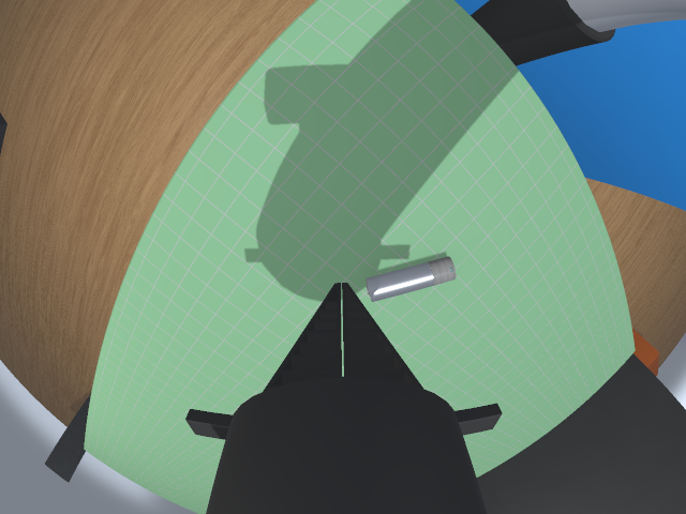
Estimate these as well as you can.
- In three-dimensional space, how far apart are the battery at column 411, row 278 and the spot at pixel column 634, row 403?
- 20.9 inches
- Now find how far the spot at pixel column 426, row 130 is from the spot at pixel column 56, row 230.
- 78.9 inches
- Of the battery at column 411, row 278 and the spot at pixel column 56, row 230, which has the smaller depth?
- the battery at column 411, row 278
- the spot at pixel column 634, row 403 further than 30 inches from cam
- no
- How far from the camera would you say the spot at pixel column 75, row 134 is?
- 36.5 inches
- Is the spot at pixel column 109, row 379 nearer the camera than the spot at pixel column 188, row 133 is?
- yes
